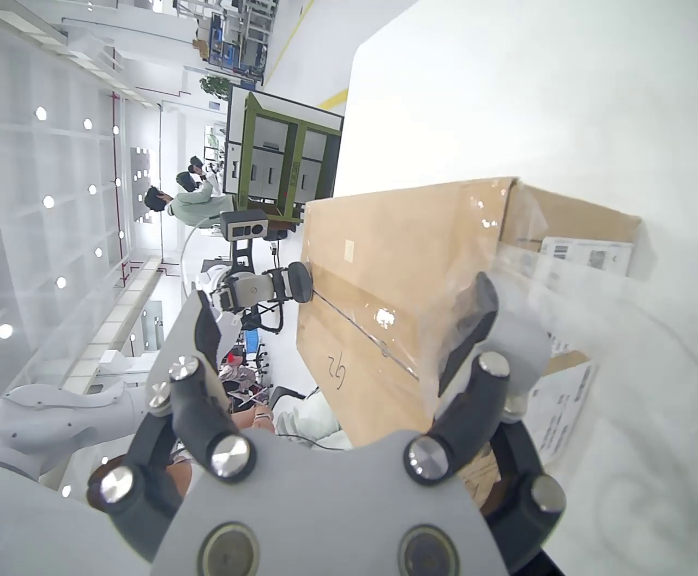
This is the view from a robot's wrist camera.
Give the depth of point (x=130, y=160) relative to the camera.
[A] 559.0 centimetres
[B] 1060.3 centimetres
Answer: A
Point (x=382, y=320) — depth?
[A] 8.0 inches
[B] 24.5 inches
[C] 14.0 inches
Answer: A
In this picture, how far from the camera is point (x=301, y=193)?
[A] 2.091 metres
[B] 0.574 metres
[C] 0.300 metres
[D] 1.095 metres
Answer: A
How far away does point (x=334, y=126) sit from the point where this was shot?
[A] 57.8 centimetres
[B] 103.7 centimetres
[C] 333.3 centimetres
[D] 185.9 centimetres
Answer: D
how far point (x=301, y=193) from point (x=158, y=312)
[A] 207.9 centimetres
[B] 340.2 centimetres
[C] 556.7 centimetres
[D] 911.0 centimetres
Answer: C
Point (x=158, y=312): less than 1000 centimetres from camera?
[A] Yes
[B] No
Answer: A
